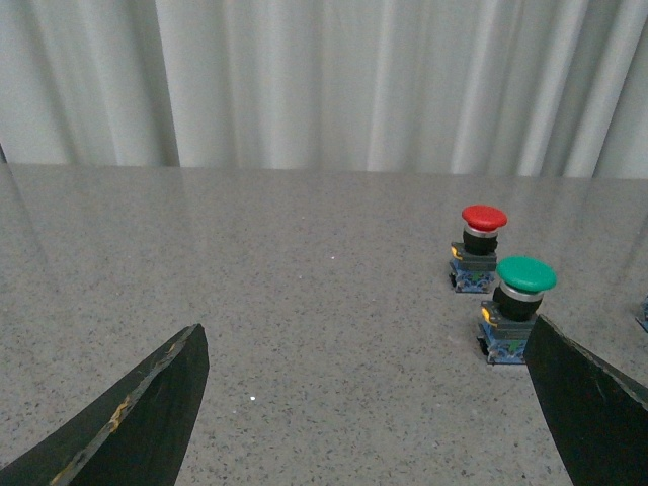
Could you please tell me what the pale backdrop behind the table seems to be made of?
Draped fabric

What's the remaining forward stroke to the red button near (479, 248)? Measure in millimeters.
232

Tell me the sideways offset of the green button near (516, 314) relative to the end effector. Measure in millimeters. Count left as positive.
-124

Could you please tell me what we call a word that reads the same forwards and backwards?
A palindrome

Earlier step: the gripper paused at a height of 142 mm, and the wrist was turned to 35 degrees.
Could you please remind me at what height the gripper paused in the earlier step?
142 mm

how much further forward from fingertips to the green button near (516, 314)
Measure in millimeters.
139

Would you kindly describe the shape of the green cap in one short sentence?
The green cap is round, like a mushroom head.

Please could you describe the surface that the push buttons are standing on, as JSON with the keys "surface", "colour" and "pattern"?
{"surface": "flat tabletop", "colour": "grey", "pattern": "speckled"}

